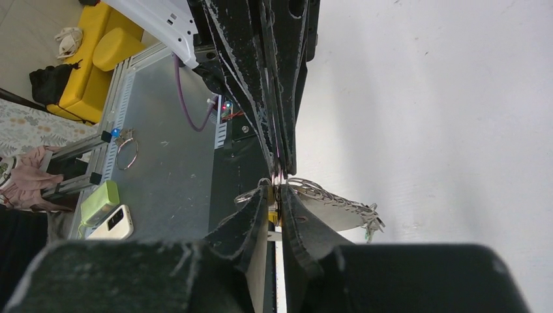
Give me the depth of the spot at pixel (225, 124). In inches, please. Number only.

23.0

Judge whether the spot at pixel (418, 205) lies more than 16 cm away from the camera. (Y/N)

Y

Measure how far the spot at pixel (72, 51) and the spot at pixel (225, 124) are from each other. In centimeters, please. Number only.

255.5

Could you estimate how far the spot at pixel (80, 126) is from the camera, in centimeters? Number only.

232.8

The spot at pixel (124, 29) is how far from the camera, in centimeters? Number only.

235.9

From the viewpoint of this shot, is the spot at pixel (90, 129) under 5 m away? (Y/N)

Y

